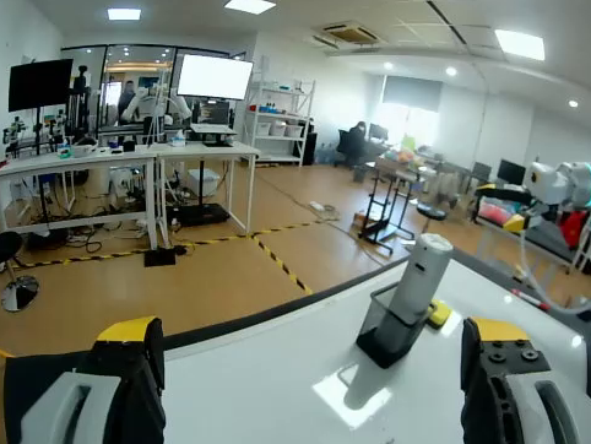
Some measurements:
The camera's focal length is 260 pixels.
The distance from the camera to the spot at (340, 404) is 26.5 centimetres.
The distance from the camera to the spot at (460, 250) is 73.0 centimetres.
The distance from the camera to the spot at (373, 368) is 32.2 centimetres.
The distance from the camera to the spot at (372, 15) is 246.0 centimetres.
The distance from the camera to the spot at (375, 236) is 249.4 centimetres.
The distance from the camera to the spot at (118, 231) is 188.6 centimetres.
